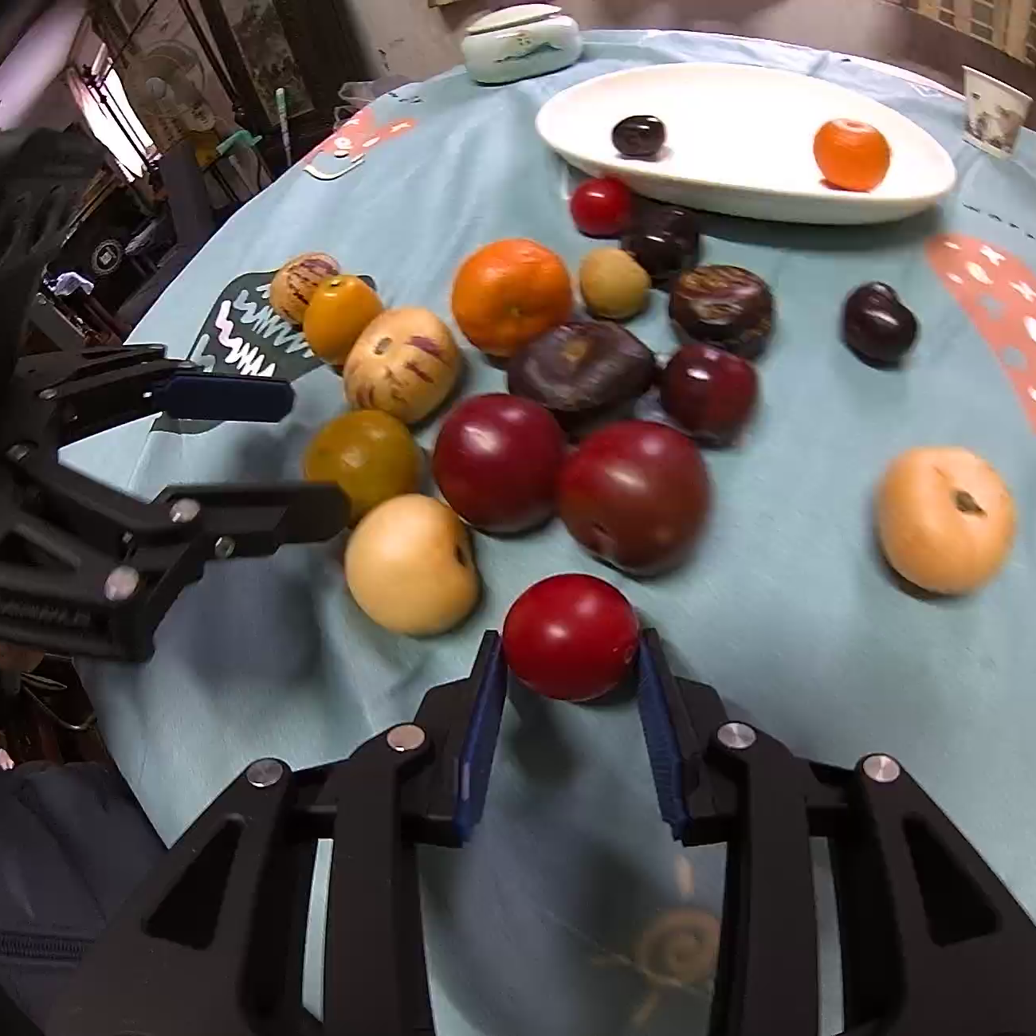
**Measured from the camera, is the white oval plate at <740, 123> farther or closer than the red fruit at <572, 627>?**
Farther

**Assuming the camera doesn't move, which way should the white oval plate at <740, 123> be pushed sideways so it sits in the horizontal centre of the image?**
Left

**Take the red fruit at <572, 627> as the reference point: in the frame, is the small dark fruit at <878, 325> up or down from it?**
Up

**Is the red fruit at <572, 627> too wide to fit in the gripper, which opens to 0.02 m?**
Yes

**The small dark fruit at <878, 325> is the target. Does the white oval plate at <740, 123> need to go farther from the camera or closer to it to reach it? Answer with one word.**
Closer

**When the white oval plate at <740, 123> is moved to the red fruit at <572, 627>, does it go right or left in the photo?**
Left

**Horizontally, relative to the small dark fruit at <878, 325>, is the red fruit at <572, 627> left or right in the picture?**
Left

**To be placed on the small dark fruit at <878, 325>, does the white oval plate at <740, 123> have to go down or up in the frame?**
Down

